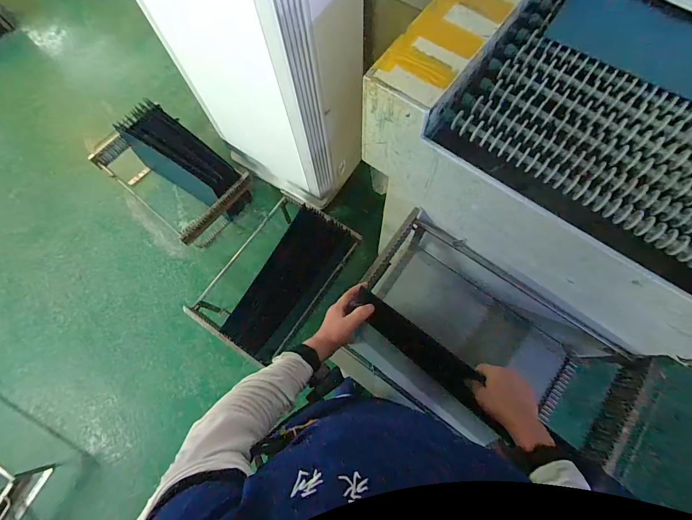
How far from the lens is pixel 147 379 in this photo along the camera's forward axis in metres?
1.555

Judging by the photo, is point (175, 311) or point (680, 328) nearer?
point (680, 328)

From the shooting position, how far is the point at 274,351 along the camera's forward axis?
136.4 centimetres

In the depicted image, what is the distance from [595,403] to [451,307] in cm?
45.4

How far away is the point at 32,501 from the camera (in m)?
1.427

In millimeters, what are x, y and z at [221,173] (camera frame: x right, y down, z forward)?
(-599, -414, 1625)

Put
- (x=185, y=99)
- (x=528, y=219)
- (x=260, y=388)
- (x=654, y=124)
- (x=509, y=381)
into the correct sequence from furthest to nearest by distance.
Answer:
(x=185, y=99) > (x=654, y=124) > (x=528, y=219) > (x=509, y=381) > (x=260, y=388)

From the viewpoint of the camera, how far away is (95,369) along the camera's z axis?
1.591 meters

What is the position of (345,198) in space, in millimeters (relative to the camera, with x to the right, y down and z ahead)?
(-5, -332, 1819)

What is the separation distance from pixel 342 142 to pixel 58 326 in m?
1.652

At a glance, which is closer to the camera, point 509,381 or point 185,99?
point 509,381

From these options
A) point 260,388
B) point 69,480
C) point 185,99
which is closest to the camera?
point 260,388

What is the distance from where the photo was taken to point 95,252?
1786 mm

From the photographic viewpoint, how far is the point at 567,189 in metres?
0.661

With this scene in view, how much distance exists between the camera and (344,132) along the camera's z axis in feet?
4.909

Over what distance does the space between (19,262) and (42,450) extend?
3.162ft

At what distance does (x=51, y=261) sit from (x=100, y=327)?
491 millimetres

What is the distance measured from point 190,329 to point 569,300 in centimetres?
153.8

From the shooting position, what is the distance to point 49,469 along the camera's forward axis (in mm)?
1458

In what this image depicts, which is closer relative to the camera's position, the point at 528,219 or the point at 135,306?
the point at 528,219

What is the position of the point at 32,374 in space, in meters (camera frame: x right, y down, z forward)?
(-1.482, 0.543, 1.596)

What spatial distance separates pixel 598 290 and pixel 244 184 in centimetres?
157.0

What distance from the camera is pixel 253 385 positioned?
1.655 feet
